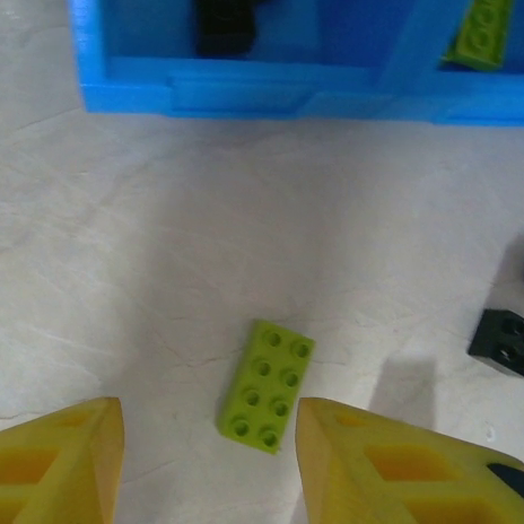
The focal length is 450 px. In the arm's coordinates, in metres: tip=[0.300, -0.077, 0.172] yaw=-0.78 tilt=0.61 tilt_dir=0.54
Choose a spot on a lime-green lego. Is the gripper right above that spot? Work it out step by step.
Lime-green lego: pixel (255, 411)
Spot straight below the gripper: (158, 356)
Error right in the picture ≈ 0.048 m
Error up in the picture ≈ -0.027 m
Picture right, in the arm's axes = (cos(yaw), sin(yaw)) = (cos(-0.78), sin(-0.78)) = (0.711, -0.703)
Picture up, in the arm's axes = (-sin(yaw), cos(yaw)) = (0.703, 0.711)
Move = error right * picture right + error up * picture up = 0.048 * (0.711, -0.703) + (-0.027) * (0.703, 0.711) = (0.015, -0.053) m
Target = tip + move = (0.300, -0.077) + (0.015, -0.053) = (0.315, -0.130) m
Length of the move = sqrt(0.015^2 + (-0.053)^2) = 0.055 m
Lined up (within 0.02 m)? 0.055 >= 0.02, so no
